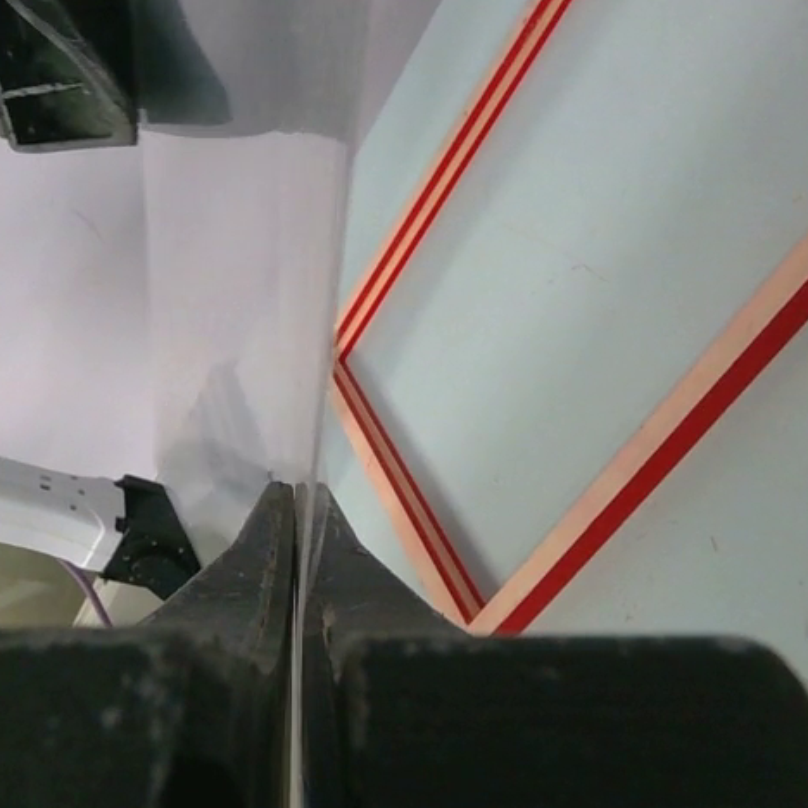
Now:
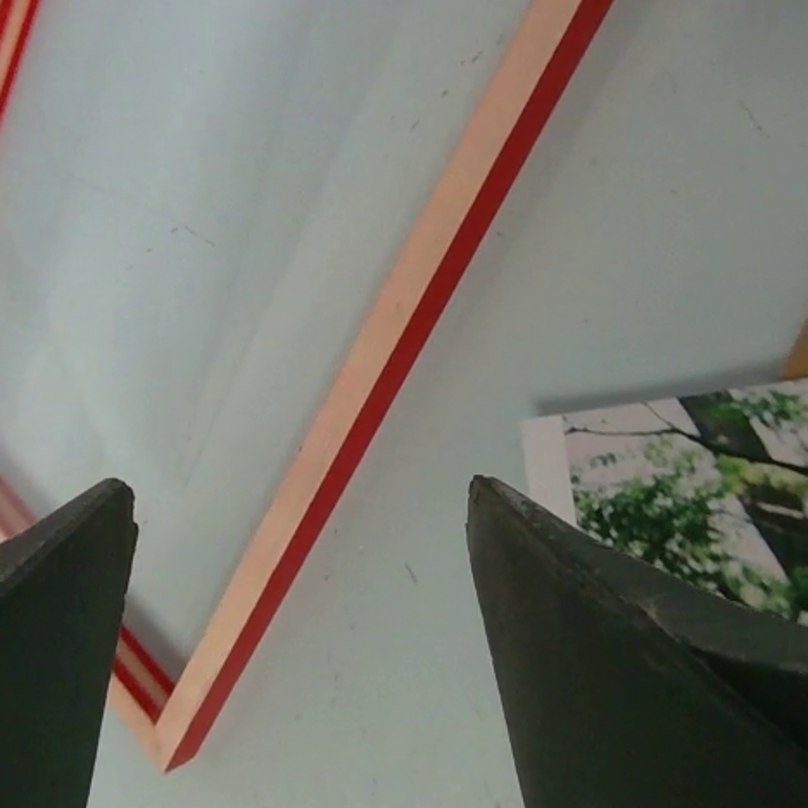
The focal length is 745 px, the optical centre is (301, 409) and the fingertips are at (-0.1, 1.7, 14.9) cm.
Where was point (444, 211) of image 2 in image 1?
[803, 262]
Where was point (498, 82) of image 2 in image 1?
out of view
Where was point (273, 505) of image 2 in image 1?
[609, 467]
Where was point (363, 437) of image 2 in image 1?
[698, 428]
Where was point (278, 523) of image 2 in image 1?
[611, 480]
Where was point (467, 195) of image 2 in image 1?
out of view
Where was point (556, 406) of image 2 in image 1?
out of view
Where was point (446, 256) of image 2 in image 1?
[796, 294]
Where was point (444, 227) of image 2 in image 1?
[800, 273]
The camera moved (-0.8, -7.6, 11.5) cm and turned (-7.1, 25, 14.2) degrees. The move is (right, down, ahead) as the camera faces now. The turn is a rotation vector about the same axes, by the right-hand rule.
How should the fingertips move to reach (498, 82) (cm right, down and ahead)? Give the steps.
Match in image 1: out of view, so can't triangulate
Depth ≈ 23.9 cm
Right of the camera = (x − centre x) × depth / focal length = (498 − 301) × 23.9 / 745 = 6.3 cm
Down from the camera = (y − centre y) × depth / focal length = (82 − 409) × 23.9 / 745 = -10.5 cm
From the fingertips = (right, down, depth) − fingertips = (6.3, -10.5, 23.9) − (-0.1, 1.7, 14.9) = (6.4, -12.2, 9.0) cm
Is that point where the fingertips would close? no
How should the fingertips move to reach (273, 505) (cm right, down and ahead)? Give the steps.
Match in image 1: (609, 467)
Lens distortion: small
With the camera's turn undone = (609, 467) rotated by (7.1, -25, -14.2) degrees = (264, 340)
Shift in y = 340 − 505 = -165 px
Pixels from centre = 340 − 409 = -69 px
Depth = (focal length × move down − pixels from centre × move ahead) / shift = (745 × (-7.6) − (-69) × 11.5) / (-165) = (-5662 − (-793.5)) / (-165) = -4868.5 / (-165) = 29.5 cm
Right of the camera = (x − centre x) × depth / focal length = (273 − 301) × 29.5 / 745 = -1.1 cm
Down from the camera = (y − centre y) × depth / focal length = (505 − 409) × 29.5 / 745 = 3.8 cm
From the fingertips = (right, down, depth) − fingertips = (-1.1, 3.8, 29.5) − (-0.1, 1.7, 14.9) = (-1.0, 2.1, 14.6) cm
Is that point where the fingertips would close? no
